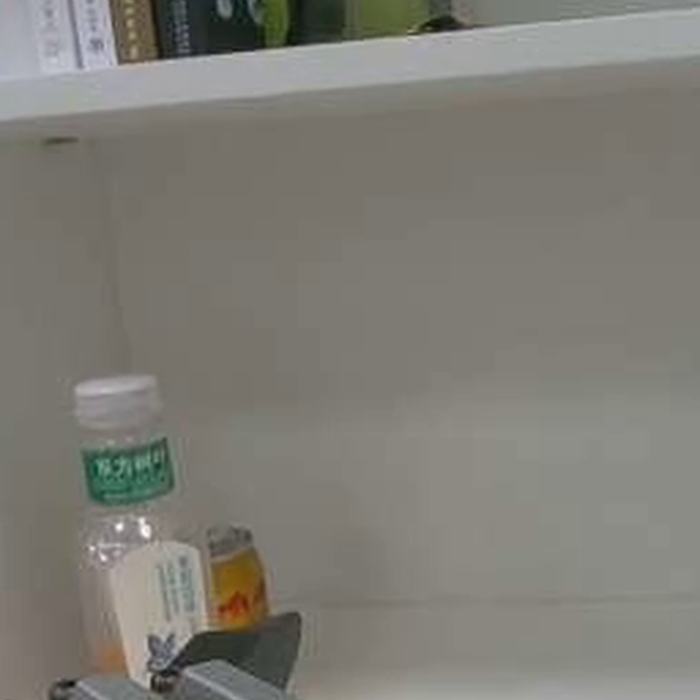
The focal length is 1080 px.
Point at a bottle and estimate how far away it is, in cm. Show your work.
Pixel: (146, 583)
Edge pixels: (82, 530), (180, 525)
Size in pixels = √((180 - 82)² + (530 - 525)²) = 98 px
Real size ≈ 4.7 cm
Depth = focal length × real size / size in pixels = 1080 × 4.7 / 98 = 51.8 cm
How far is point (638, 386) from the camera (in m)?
0.68
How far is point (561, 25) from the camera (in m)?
0.42
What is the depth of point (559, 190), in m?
0.66
